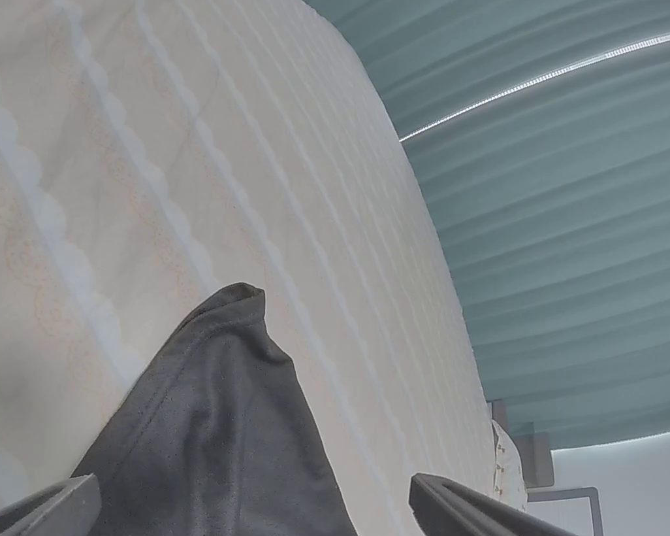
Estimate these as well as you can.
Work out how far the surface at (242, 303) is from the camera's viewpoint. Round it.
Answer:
8 inches.
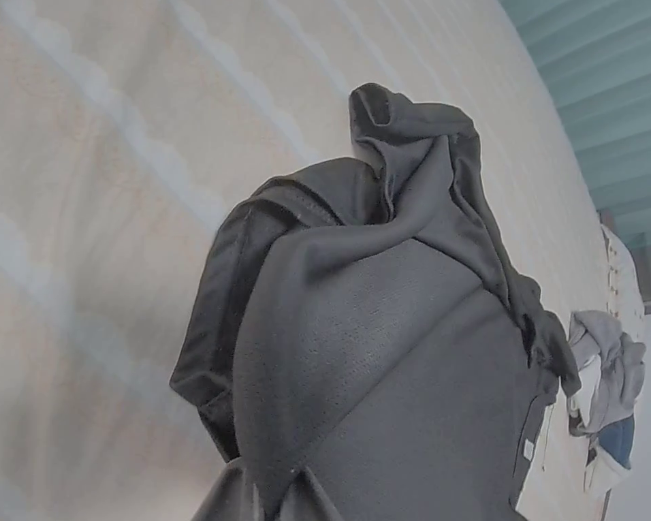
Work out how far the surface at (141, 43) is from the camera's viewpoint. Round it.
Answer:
6 inches.
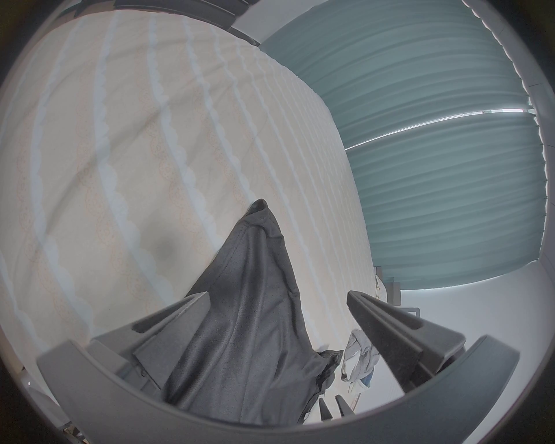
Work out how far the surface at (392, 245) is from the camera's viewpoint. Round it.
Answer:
51 inches.
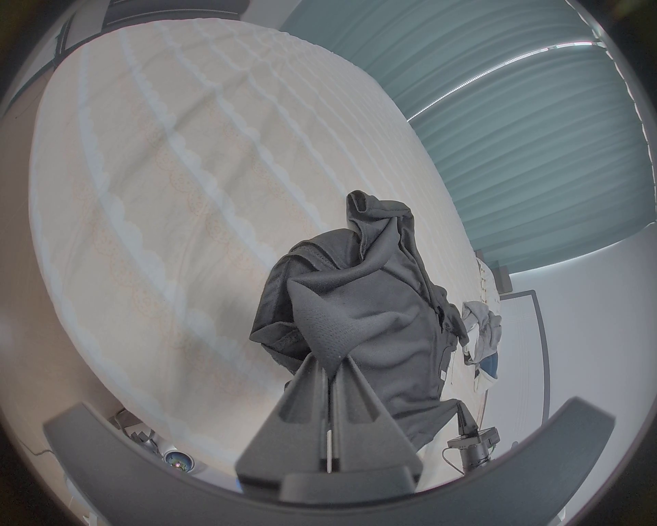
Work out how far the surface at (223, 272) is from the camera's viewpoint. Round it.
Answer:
5 inches.
